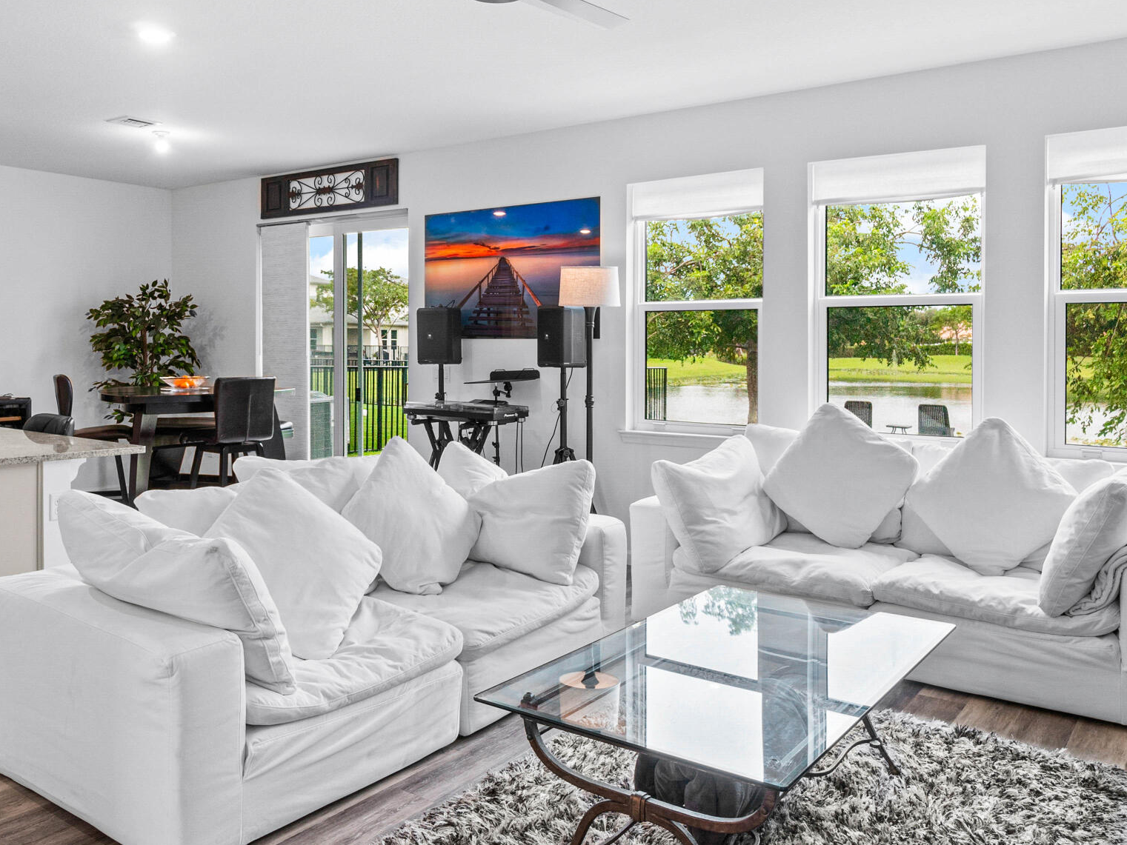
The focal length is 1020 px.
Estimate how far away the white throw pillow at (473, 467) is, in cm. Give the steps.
Edges: (450, 442), (500, 480)
Physical size: about 23.9 cm
Size in the image = sqrt((500 - 450)^2 + (480 - 442)^2) = 63 px
Distance from the camera = focal length * physical size / size in the image = 1020 * 23.9 / 63 = 387.0 cm
